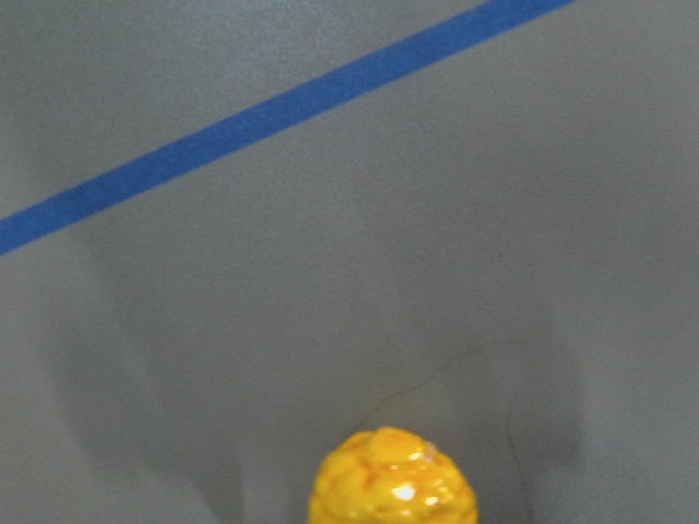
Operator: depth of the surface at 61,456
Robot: about 162 millimeters
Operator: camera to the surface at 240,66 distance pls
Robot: about 154 millimeters
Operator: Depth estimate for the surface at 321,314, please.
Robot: about 157 millimeters
